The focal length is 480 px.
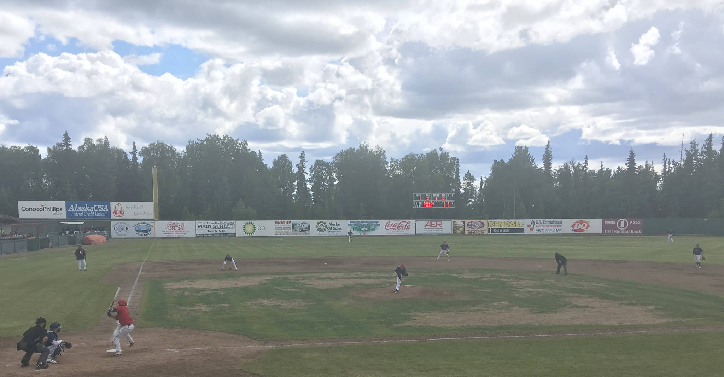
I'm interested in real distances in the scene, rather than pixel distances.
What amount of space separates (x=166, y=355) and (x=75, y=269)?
84.0 feet

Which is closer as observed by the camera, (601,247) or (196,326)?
(196,326)

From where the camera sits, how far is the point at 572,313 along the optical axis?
66.3ft

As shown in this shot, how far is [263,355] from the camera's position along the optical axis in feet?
47.5

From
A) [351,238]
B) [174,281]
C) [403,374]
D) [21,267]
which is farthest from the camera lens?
[351,238]

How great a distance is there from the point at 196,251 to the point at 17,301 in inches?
1122

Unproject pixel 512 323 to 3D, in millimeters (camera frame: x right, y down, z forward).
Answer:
(5763, 5166, 18516)

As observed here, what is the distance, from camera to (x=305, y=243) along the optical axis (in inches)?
2491

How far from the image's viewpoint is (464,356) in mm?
14281

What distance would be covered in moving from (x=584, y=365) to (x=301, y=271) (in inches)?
955

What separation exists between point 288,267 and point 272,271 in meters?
2.60

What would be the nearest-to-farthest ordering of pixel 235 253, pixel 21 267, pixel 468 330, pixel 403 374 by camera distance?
pixel 403 374 → pixel 468 330 → pixel 21 267 → pixel 235 253

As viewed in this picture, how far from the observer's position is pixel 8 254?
160 ft

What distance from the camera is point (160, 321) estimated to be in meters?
19.1

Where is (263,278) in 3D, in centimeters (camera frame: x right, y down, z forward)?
(-641, 583, 3139)

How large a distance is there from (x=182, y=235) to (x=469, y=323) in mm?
65347

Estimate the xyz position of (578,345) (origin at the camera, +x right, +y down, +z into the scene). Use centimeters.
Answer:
(694, 502, 1545)

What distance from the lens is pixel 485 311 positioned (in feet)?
67.9

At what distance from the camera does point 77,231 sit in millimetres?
68938

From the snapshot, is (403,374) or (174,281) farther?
(174,281)

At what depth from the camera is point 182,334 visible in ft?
56.4

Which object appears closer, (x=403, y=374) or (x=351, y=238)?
(x=403, y=374)

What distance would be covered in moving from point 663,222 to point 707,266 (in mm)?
47536
